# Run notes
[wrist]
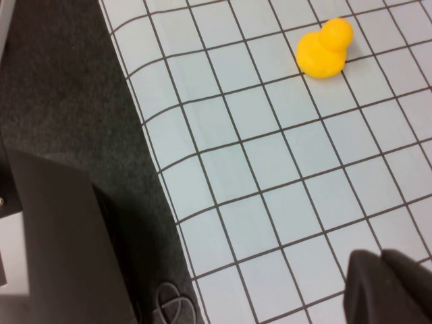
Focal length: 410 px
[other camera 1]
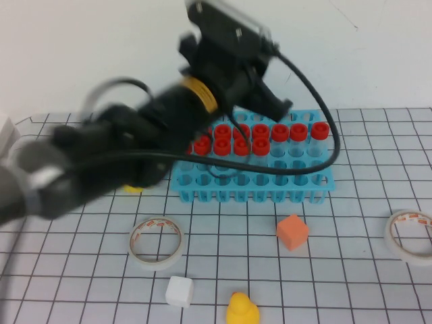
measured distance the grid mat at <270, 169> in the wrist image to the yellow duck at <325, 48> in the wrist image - 0.123 metres
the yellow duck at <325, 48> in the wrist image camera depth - 0.376 metres
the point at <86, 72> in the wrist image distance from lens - 1.269 metres
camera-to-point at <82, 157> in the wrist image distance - 1.199 metres
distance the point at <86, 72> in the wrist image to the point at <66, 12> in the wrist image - 0.216 metres
